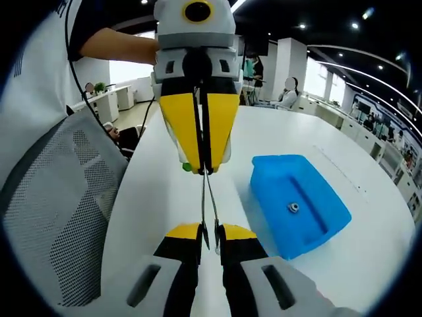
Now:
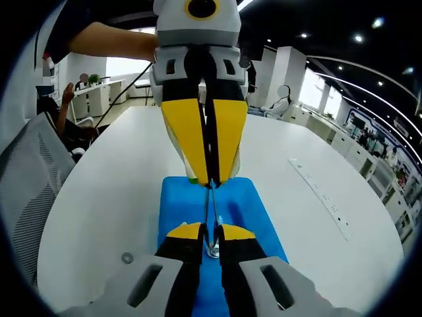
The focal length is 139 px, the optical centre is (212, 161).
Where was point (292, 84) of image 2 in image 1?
[297, 75]
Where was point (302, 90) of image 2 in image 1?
[306, 80]
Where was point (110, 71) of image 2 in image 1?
[114, 79]
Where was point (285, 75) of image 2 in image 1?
[288, 67]
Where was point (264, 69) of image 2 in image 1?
[270, 63]
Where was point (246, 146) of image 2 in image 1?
[281, 136]
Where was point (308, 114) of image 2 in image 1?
[315, 103]
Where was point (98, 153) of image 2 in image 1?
[152, 149]
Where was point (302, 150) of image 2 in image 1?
[321, 137]
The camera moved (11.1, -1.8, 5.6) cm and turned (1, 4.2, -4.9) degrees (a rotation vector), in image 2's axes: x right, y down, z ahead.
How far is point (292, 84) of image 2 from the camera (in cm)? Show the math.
In image 1: (297, 75)
Lens distortion: too large to triangulate
Depth ≈ 307.6 cm
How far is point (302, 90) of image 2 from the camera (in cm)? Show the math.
In image 1: (306, 80)
Lens distortion: too large to triangulate
Depth ≈ 360.7 cm
